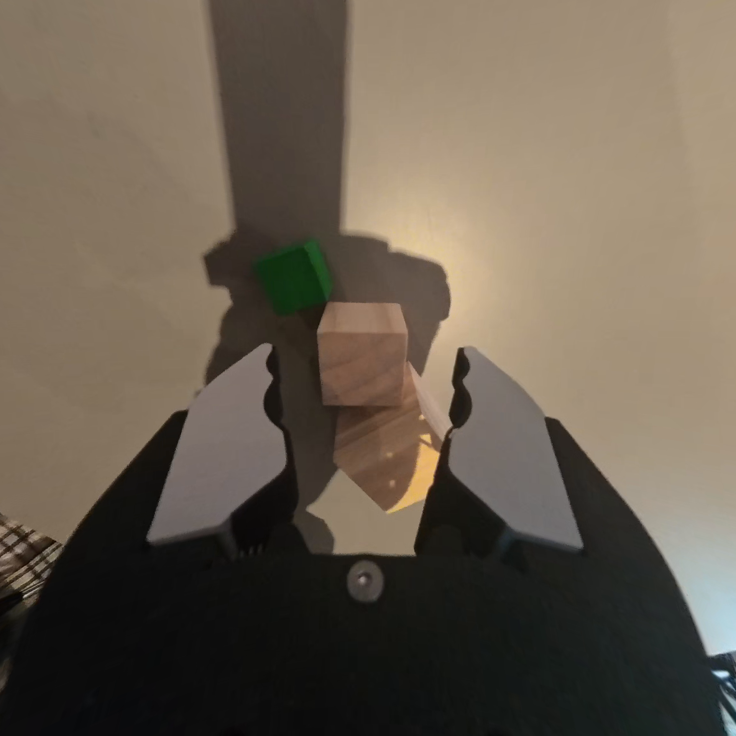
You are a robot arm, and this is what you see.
Of the two, point <34, 537> and point <396, 232>, the one nearest the camera is point <396, 232>.
Of the two, point <543, 380> and the grey table located at <577, 199>, the one nearest the camera is the grey table located at <577, 199>.
Of the two, point <113, 579> and point <147, 365>, the one nearest the camera is point <113, 579>.
Of the two, point <120, 93> and point <188, 385>, the one nearest the camera is point <120, 93>.
The Euclidean distance from point <543, 380> to the grey table located at <577, 199> measures 9.7 cm.
